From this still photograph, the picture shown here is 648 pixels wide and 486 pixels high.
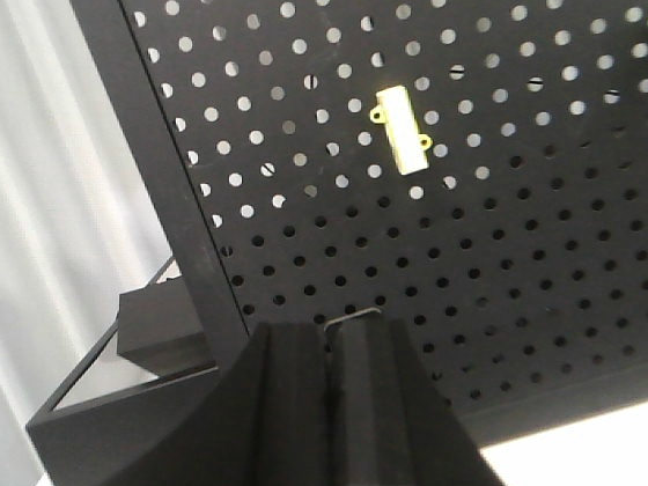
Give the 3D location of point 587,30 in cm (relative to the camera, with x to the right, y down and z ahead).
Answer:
(11.5, -9.3, 24.5)

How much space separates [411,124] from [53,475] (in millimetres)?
287

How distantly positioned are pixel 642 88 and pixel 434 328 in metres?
0.145

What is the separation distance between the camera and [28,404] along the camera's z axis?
1.097m

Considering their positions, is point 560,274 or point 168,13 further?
point 560,274

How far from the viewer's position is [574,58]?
24.8 centimetres

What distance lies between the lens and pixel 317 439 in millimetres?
80

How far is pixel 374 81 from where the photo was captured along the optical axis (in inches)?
9.87

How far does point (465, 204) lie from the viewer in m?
0.267

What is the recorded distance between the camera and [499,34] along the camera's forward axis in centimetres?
24.5

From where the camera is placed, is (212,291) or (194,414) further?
(212,291)

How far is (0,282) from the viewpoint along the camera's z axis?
3.485 ft

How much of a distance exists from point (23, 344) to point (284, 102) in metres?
1.025

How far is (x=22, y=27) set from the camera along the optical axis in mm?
928

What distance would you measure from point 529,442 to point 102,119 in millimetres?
879

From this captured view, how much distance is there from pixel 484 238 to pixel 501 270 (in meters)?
0.018

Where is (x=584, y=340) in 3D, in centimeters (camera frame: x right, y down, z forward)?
(13.0, 4.8, 28.7)

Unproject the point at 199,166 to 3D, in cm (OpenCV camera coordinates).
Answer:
(-5.7, -3.5, 26.1)

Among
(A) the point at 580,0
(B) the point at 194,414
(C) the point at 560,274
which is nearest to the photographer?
(B) the point at 194,414

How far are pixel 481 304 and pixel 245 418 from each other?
22.3cm

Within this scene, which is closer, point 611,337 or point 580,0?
point 580,0

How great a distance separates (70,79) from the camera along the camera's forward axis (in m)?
0.942

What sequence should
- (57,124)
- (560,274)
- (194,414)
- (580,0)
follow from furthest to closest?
(57,124)
(560,274)
(580,0)
(194,414)
